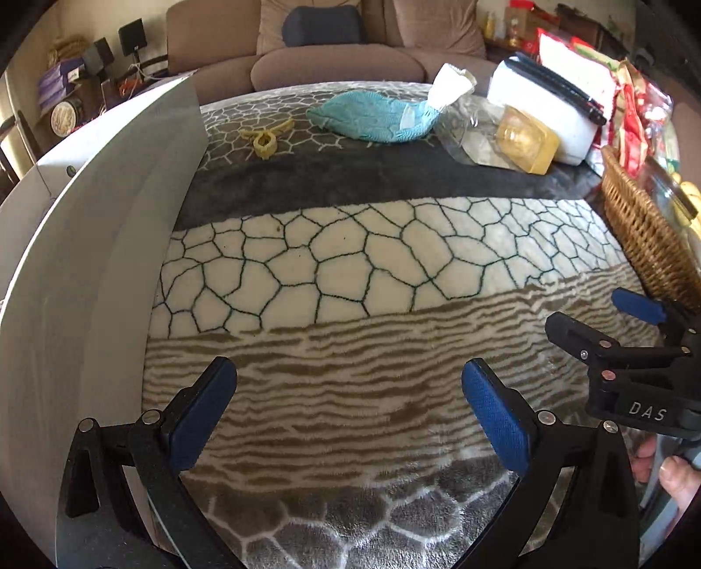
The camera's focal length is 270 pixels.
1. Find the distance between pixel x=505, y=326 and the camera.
approximately 13.9 cm
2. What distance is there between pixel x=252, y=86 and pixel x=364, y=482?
approximately 104.6 cm
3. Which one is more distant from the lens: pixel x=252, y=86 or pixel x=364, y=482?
pixel x=252, y=86
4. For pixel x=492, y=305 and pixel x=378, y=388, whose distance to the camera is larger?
pixel x=492, y=305
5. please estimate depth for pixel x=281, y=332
approximately 13.9 cm
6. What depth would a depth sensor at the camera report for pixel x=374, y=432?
approximately 11.0 cm
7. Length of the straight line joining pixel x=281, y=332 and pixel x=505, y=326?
approximately 12.8 cm
